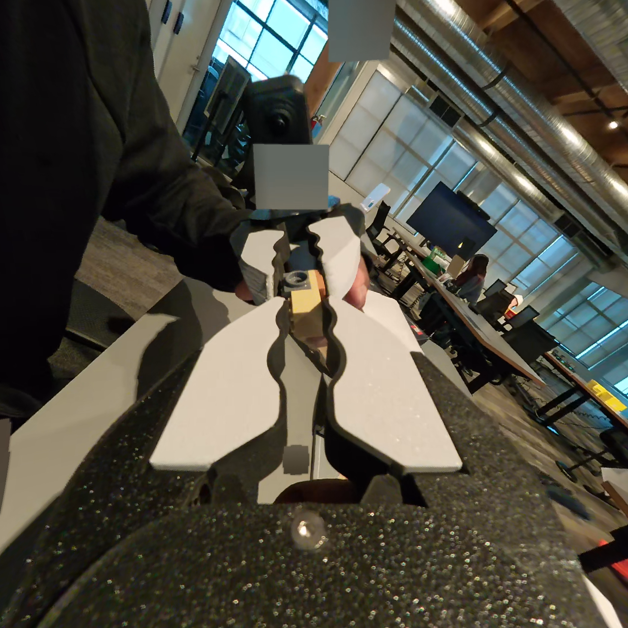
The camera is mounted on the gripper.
[INFO] the tan brick near (307,309) distance to camera: 0.4 feet
[INFO] camera proximity the point at (255,228) vs the point at (249,18): the point at (255,228)
[INFO] the point at (364,321) camera range: 0.4 feet
[INFO] the point at (42,229) distance to camera: 0.7 feet
[INFO] larger camera distance the point at (317,119) or the point at (283,27): the point at (283,27)
[INFO] the point at (625,229) distance from lens: 15.9 feet
